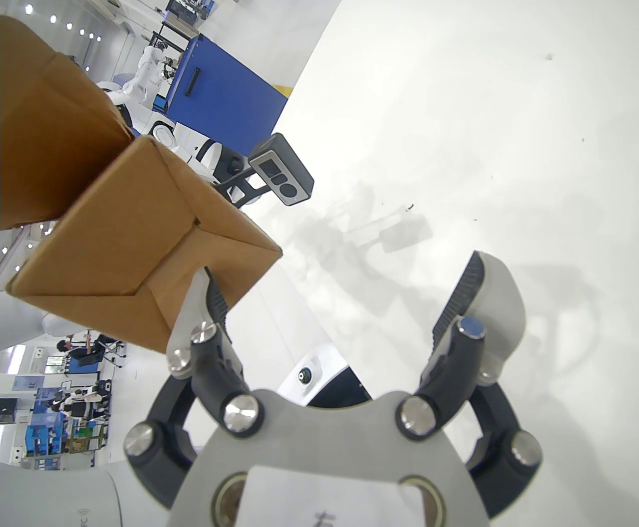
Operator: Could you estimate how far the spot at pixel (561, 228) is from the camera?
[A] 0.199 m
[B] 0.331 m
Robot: [A]
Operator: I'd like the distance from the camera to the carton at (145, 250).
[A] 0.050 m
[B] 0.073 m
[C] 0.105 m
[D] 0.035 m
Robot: [C]
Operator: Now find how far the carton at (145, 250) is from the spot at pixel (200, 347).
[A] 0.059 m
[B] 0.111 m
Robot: [A]
